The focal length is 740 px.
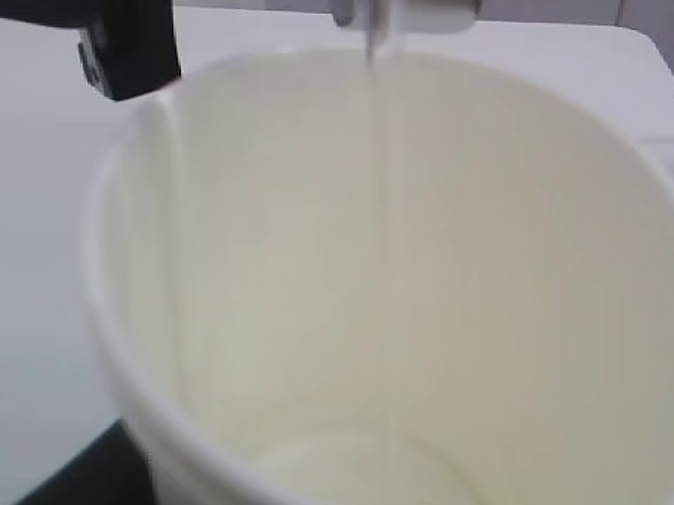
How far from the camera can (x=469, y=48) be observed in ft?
1.58

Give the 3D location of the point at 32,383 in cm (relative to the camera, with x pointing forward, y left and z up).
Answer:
(24.7, 10.0, -4.3)

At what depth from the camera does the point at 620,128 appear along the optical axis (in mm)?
361

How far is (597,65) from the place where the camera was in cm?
45.5

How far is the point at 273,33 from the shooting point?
0.52 metres

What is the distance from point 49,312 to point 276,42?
291 millimetres

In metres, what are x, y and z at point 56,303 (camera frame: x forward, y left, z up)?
(0.280, 0.105, -0.019)

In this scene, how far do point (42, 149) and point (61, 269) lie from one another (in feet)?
0.34

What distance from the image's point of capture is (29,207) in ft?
1.09

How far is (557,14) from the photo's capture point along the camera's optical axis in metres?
1.47

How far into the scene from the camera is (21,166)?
1.189 ft

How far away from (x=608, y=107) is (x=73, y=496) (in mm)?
395

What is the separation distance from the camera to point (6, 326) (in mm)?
270

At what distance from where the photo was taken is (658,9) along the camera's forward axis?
1475 mm

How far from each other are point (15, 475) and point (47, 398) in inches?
1.16

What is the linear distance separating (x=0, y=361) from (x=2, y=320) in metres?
0.02

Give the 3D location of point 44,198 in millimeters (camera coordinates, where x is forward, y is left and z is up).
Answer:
(339, 133, 25)

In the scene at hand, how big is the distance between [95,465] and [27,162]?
0.32m
